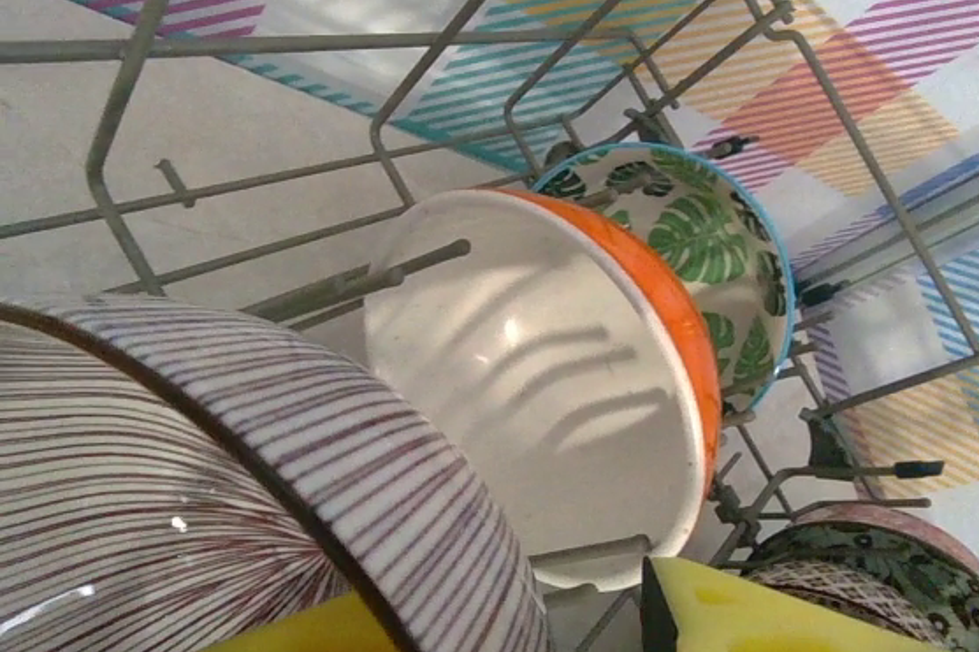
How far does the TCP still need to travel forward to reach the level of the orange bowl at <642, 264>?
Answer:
9.2 cm
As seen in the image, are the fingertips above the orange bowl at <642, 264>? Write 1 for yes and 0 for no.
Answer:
0
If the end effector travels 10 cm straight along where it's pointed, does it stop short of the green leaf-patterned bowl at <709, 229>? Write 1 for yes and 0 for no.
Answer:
1
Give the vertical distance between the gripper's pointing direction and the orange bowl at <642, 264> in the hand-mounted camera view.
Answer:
up 1.2 cm
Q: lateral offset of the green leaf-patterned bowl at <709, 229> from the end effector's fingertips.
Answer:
right 6.4 cm
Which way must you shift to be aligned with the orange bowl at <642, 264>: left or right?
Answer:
right
